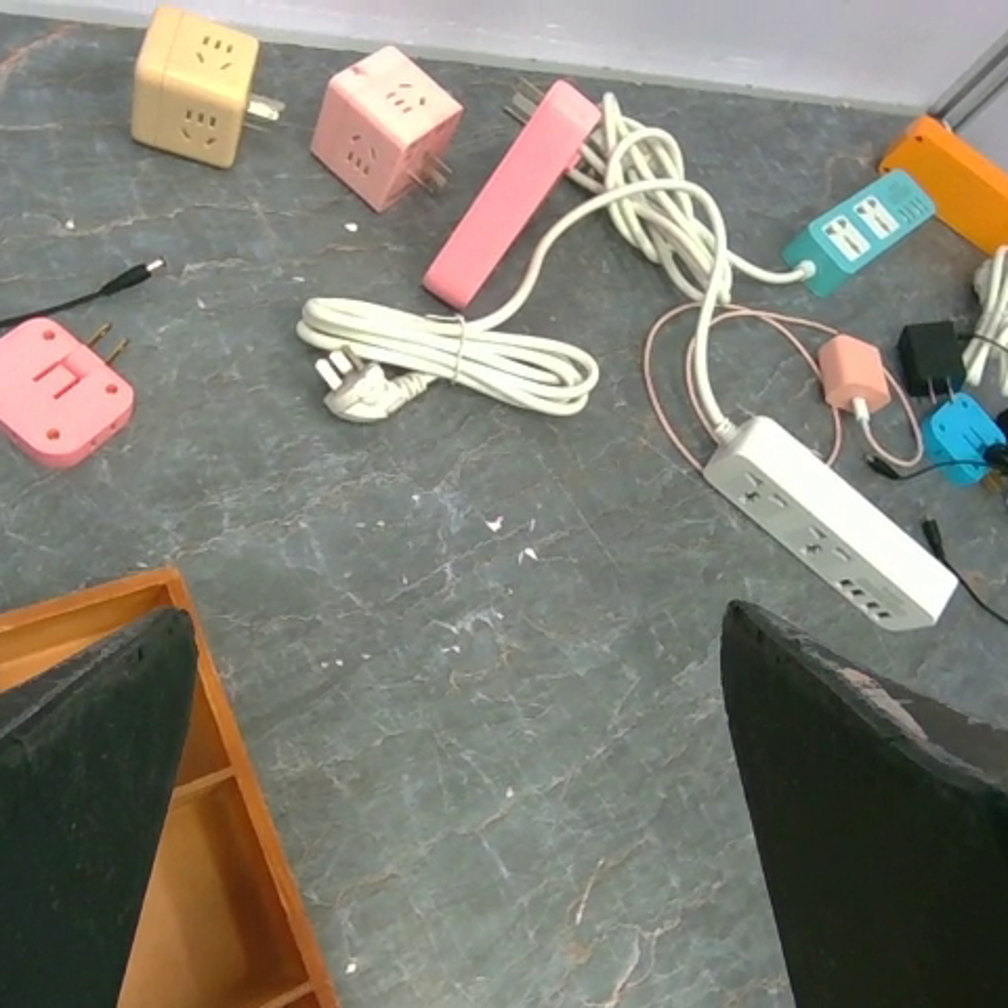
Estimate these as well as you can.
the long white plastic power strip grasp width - 53 millimeters
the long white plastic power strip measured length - 159 millimeters
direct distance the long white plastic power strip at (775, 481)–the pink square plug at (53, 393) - 384 millimeters
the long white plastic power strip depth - 519 millimeters
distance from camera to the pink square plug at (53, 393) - 421 millimeters
